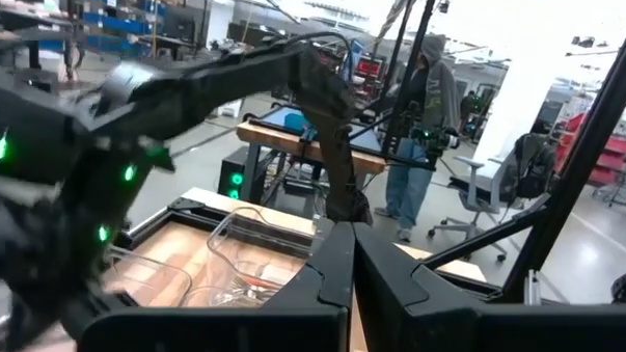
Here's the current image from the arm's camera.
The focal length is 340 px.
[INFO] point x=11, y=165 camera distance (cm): 23.4
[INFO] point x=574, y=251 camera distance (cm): 331.4
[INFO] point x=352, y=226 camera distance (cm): 10.1
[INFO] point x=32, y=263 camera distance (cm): 25.7
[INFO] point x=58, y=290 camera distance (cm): 27.4
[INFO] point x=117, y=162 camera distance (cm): 28.0
